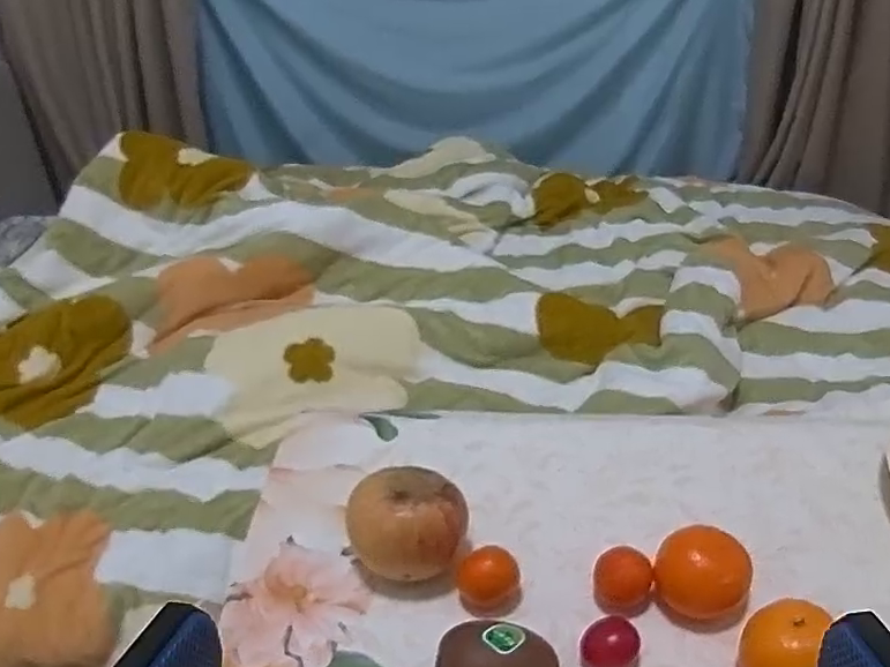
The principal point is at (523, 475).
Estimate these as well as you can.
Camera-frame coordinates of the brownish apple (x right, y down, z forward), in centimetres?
(-6.2, 6.0, 38.8)
